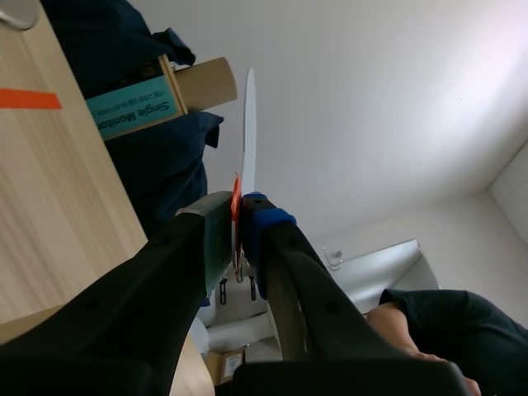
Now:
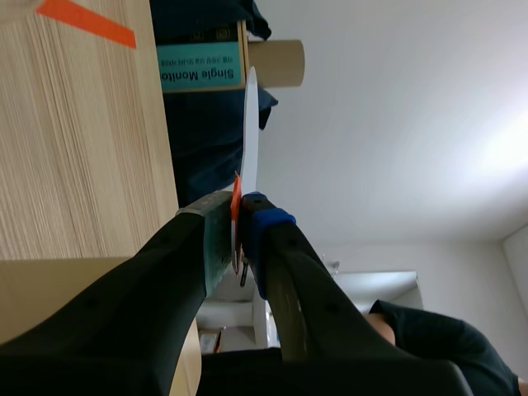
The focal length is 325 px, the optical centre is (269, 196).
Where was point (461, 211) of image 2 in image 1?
[441, 171]
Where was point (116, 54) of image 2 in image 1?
[41, 120]
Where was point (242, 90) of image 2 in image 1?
[180, 117]
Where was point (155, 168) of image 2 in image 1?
[112, 213]
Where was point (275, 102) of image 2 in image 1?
[221, 119]
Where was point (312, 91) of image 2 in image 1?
[263, 97]
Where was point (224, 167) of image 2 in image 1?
[188, 191]
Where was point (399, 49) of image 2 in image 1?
[332, 37]
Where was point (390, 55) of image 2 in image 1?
[325, 45]
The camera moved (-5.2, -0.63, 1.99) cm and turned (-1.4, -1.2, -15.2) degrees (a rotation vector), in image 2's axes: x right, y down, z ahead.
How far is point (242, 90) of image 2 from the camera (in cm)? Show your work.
In image 1: (180, 117)
Lens distortion: small
Corrected for the turn = (180, 117) rotated by (1.4, 1.2, 15.2) degrees = (211, 89)
Parallax in x = 211 − 242 = -31 px
Pixels from centre = 211 − 269 = -58 px
Depth = (focal length × move right − pixels from centre × move ahead) ÷ parallax = (325 × (-5.2) − (-58) × 1.99) ÷ (-31) = (-1690 − (-115.42)) ÷ (-31) = -1574.58 ÷ (-31) = 50.8 cm
